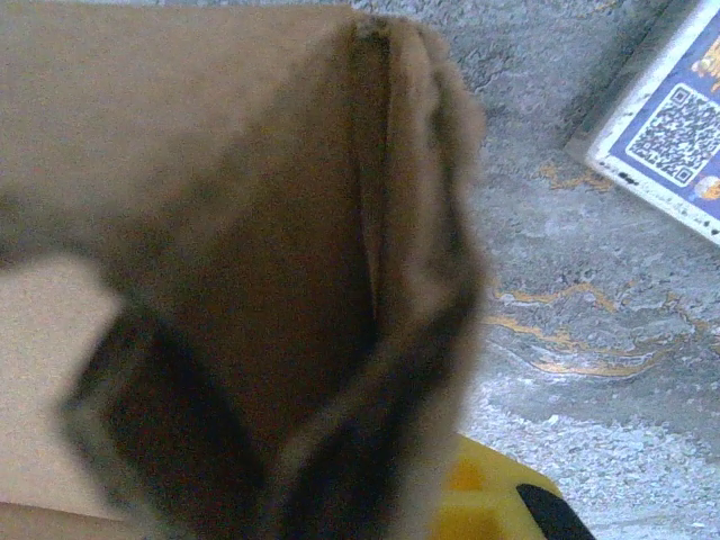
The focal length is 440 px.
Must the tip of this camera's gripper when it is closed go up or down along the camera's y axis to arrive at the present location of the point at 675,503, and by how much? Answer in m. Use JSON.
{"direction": "down", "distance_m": 0.035}

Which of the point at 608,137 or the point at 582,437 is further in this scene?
the point at 582,437

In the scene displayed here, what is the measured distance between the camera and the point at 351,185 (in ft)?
0.35

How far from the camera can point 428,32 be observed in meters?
0.10

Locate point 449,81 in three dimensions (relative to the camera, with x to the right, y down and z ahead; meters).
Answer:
(0.020, -0.043, 0.098)

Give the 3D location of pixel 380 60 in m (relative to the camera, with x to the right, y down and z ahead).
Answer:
(0.004, -0.048, 0.100)

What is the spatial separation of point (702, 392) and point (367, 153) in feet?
0.36

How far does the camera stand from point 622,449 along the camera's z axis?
0.420ft

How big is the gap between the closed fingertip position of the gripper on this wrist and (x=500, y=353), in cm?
5.0

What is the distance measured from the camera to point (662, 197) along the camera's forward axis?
0.08 metres

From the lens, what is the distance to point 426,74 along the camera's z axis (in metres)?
0.10

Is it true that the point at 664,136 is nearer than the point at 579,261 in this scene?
Yes

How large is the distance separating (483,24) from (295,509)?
0.10 m

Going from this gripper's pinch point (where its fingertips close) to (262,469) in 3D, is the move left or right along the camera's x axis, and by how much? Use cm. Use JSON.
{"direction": "left", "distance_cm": 1.7}

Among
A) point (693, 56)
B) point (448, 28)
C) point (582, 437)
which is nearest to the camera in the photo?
point (693, 56)

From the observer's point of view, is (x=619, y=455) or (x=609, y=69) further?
(x=619, y=455)

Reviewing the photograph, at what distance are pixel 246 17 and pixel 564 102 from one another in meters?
0.07

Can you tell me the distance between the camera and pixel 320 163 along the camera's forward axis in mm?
104

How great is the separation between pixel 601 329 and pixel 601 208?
0.108 feet

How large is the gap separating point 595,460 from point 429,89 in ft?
0.39

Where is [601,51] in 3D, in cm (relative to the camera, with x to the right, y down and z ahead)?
(5.1, -4.7, 9.2)

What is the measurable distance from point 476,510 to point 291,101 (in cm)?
9.0

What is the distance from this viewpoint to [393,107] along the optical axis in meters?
0.10

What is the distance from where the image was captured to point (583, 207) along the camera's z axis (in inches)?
4.12

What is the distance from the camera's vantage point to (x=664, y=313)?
111mm

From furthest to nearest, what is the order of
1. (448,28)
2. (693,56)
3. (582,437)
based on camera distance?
(582,437)
(448,28)
(693,56)

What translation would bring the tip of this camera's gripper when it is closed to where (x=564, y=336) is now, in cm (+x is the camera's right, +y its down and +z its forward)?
(5.4, -1.7, 2.5)
